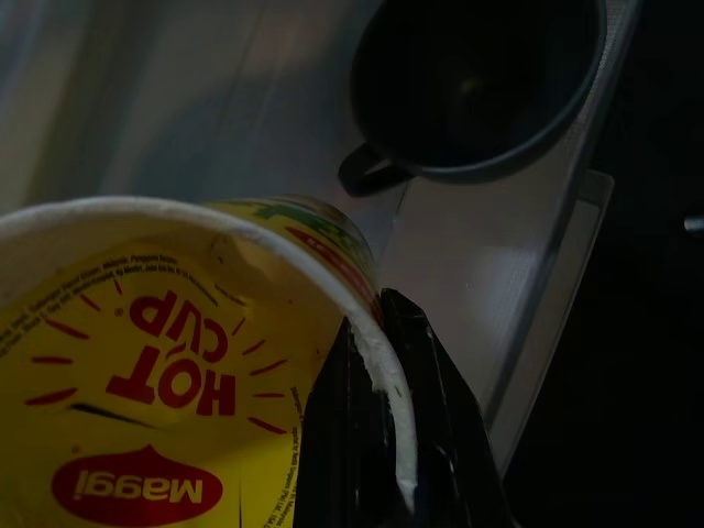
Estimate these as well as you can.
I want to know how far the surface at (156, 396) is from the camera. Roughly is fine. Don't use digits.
ten centimetres
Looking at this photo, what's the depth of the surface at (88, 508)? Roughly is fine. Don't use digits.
nine centimetres
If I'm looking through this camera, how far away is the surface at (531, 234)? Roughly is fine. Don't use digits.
twenty-six centimetres
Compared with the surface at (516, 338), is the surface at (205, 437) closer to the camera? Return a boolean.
true
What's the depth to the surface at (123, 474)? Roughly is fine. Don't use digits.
nine centimetres
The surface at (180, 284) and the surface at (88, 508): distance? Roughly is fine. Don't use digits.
five centimetres
